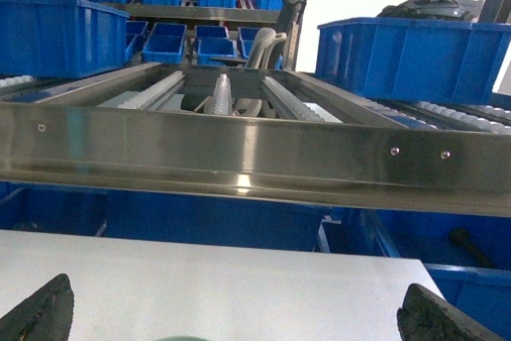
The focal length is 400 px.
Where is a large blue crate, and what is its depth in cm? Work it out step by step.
Pixel: (382, 57)
Edge pixels: (410, 99), (415, 20)
Apparent span = √((415 − 410)² + (99 − 20)²) = 79 px
True span ≈ 16.5 cm
Depth = focal length × true span ÷ apparent span = 400 × 16.5 ÷ 79 = 83.5 cm
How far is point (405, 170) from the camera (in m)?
0.48
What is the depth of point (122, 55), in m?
1.18
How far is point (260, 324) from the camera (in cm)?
42.6
